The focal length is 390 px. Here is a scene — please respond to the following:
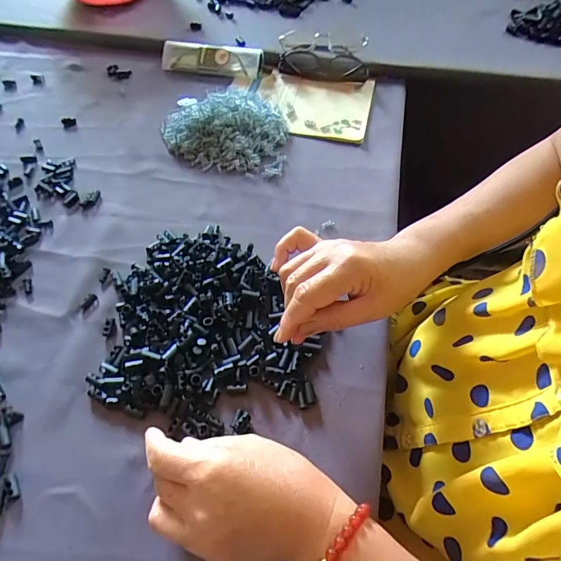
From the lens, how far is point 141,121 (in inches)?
22.20

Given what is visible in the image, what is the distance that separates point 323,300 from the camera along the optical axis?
11.68 inches

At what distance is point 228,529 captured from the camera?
0.793 feet

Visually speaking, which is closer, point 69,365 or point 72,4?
point 69,365

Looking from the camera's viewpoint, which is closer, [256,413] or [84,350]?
[256,413]

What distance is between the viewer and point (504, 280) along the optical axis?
33.8 cm

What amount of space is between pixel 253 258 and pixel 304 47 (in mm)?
381

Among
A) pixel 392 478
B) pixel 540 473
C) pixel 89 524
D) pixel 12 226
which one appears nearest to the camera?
pixel 540 473

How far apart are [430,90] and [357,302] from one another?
1.580ft

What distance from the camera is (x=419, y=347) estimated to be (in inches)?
14.84

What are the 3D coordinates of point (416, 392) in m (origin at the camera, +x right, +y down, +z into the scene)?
(0.128, 0.106, 0.372)

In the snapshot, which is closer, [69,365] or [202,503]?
[202,503]

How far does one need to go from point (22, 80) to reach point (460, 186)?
2.557 ft

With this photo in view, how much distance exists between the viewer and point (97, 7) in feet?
2.339

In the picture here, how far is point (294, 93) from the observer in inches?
23.18

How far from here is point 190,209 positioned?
47.2cm

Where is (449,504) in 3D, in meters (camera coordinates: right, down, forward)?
(0.122, 0.161, 0.282)

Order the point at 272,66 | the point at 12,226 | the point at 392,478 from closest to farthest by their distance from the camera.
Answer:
the point at 392,478, the point at 12,226, the point at 272,66

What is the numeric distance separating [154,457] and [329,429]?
0.479 ft

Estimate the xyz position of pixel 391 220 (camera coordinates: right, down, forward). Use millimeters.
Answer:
(129, -70, 459)

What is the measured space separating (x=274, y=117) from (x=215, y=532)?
0.478 metres

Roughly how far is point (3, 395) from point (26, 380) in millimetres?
21

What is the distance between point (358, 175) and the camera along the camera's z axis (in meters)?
0.501
